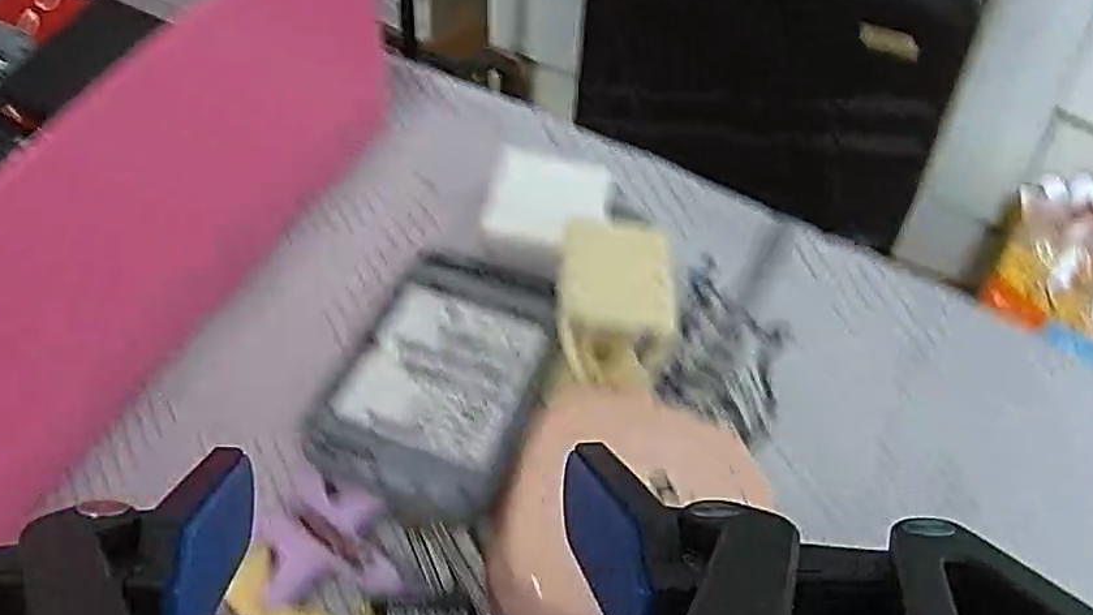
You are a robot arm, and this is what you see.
white cube position in the image: x=536, y=194
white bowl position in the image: no white bowl in view
